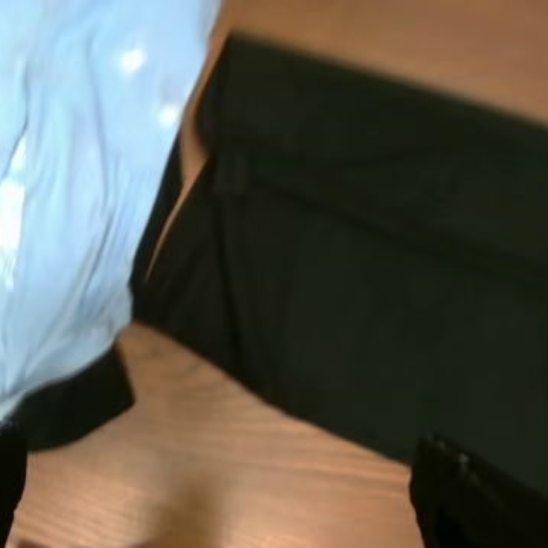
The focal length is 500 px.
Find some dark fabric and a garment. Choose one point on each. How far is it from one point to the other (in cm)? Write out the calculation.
Dark fabric: pixel (425, 268), depth ≈ 43.2 cm
Garment: pixel (57, 78), depth ≈ 39.4 cm
Gap across the image ≈ 34.5 cm
Depth gap = 43.2 - 39.4 = 3.8 cm
Distance = sqrt(gap across the image^2 + depth gap^2) = sqrt(34.5^2 + 3.8^2) = 34.7 cm
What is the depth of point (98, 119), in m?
0.398
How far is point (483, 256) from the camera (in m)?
0.432
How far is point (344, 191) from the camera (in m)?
0.432
